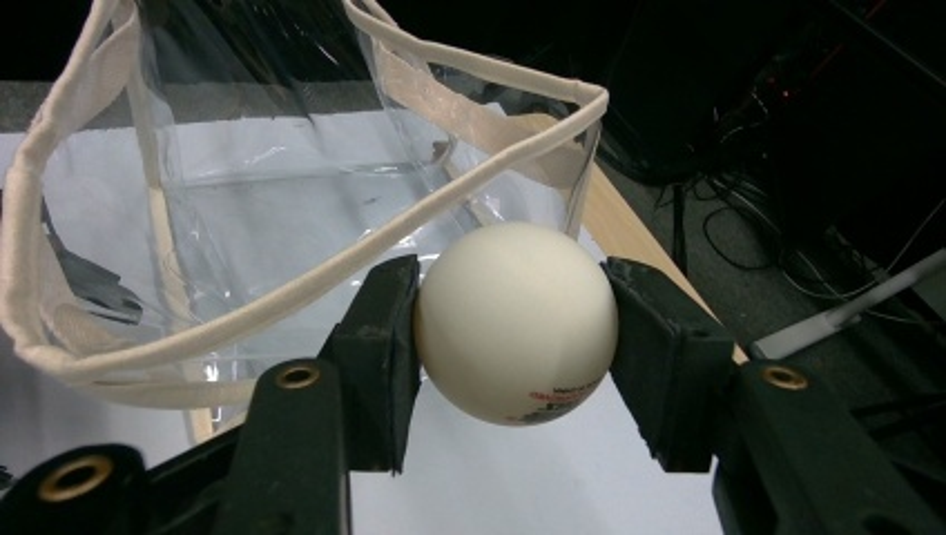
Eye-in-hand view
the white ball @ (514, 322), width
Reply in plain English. My estimate is 37 mm.
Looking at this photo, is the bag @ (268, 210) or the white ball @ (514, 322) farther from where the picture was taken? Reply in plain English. The bag is the more distant one.
